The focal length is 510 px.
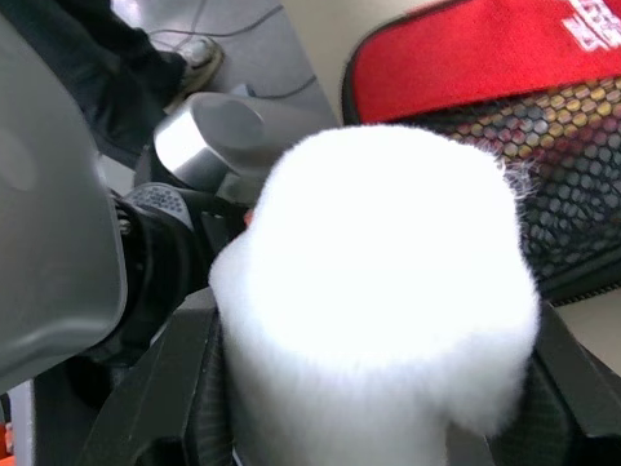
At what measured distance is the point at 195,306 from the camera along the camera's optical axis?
0.08 metres

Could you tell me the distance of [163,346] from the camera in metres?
0.07

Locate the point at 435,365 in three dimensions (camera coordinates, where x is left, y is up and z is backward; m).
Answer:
(-0.016, -0.018, -0.067)

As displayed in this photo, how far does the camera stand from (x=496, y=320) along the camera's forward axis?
0.07 metres

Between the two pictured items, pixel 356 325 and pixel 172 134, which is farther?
pixel 172 134

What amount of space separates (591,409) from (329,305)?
0.117ft

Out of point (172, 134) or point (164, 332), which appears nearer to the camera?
point (164, 332)

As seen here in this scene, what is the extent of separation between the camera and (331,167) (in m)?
0.08

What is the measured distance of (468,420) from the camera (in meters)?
0.07

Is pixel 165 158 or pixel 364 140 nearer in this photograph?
pixel 364 140

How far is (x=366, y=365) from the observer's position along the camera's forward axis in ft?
0.22

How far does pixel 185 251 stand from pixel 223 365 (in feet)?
0.60

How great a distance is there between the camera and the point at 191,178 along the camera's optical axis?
1.203 feet

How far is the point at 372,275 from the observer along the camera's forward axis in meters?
0.07

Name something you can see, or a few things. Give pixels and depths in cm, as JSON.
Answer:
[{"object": "white fluffy ball", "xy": [385, 313], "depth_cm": 6.8}]

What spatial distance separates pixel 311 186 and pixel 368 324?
0.02m

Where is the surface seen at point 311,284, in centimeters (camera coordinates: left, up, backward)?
(0.0, -0.7, -7.1)

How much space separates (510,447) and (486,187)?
3.8 cm
